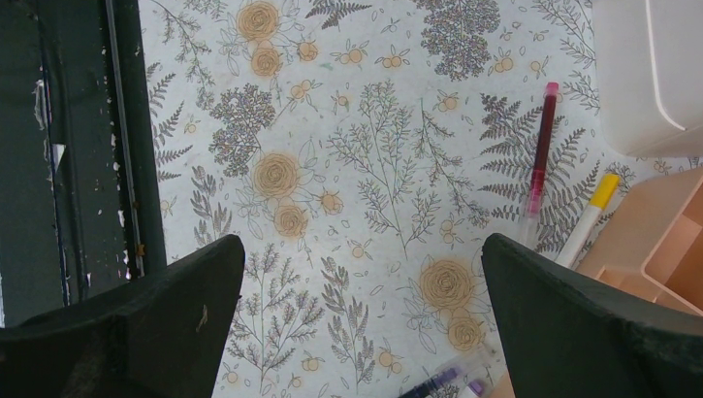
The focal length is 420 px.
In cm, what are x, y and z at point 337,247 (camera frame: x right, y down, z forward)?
(-1.1, 4.0, 35.6)

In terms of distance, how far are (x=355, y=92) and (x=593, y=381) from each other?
0.32 meters

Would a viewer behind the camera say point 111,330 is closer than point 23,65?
Yes

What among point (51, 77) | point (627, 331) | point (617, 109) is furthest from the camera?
point (51, 77)

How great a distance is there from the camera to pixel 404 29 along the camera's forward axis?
0.37 metres

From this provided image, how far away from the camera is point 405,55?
1.206ft

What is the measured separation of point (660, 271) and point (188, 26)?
0.46m

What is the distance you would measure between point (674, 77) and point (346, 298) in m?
0.28

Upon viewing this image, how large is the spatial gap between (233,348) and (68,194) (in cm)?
20.9

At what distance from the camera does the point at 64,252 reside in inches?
15.07

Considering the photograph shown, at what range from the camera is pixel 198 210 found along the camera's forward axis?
374 millimetres

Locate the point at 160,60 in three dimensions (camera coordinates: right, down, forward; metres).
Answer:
(-0.179, -0.130, 0.395)

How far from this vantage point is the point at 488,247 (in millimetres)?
146

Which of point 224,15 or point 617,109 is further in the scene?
point 224,15

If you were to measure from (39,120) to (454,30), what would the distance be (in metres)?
0.39

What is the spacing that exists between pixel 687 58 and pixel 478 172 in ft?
0.51

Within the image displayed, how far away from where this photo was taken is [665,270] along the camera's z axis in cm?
32.3

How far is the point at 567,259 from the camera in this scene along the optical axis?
323 mm

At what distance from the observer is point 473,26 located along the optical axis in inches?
14.29

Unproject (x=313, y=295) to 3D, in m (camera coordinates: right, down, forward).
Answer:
(-0.031, 0.081, 0.354)

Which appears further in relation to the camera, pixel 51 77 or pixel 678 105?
pixel 51 77

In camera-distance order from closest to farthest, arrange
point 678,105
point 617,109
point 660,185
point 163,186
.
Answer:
point 678,105, point 660,185, point 617,109, point 163,186

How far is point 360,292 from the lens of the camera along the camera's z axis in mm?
350
